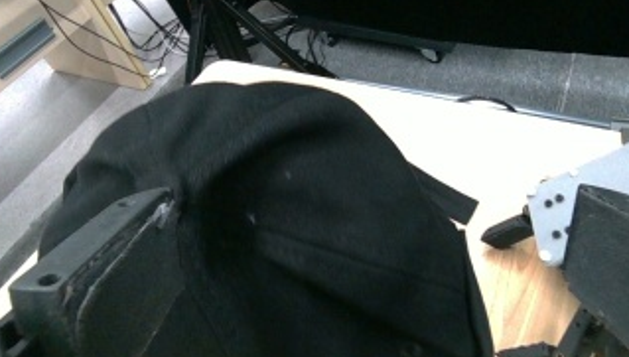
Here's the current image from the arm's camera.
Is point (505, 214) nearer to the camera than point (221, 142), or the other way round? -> Point (221, 142)
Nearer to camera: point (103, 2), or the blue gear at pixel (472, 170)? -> Blue gear not visible
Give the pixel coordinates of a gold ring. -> Not in frame
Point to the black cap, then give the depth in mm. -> (302, 239), 142mm
